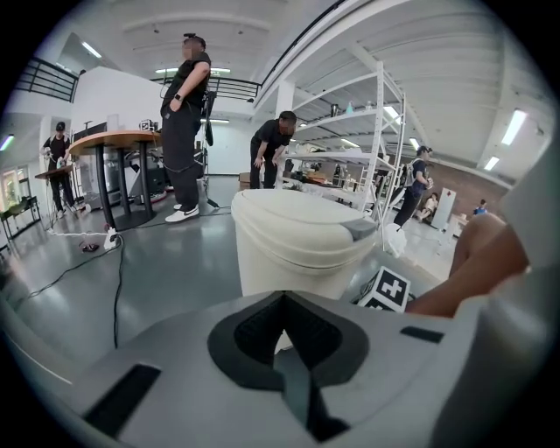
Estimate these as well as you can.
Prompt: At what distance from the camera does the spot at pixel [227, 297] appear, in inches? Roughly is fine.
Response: Depth: 18 inches.

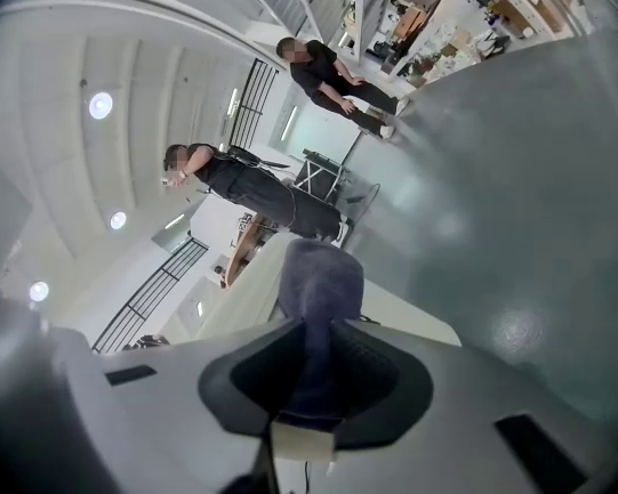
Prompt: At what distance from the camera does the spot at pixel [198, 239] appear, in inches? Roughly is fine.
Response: Depth: 211 inches.

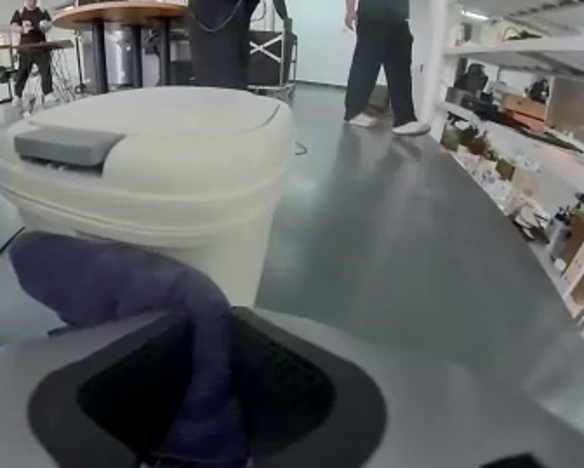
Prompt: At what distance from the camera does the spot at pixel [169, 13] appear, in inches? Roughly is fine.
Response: Depth: 37 inches.

